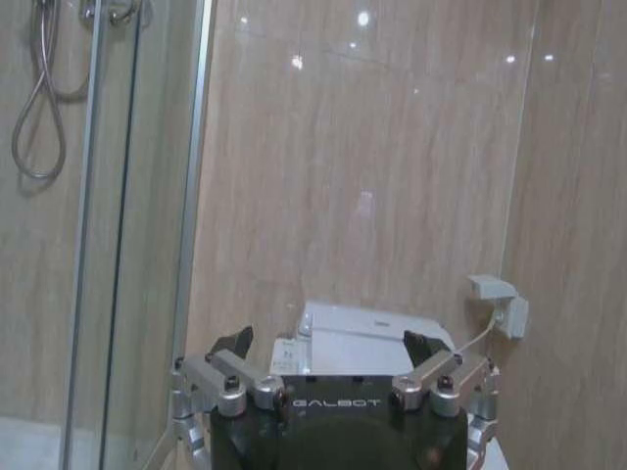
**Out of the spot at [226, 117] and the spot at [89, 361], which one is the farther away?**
The spot at [226, 117].

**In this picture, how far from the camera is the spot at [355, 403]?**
5.3 inches.

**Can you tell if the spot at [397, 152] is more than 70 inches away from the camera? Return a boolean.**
False

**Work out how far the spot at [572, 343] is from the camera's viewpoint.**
31.3 inches.

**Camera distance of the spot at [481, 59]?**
41.2 inches.

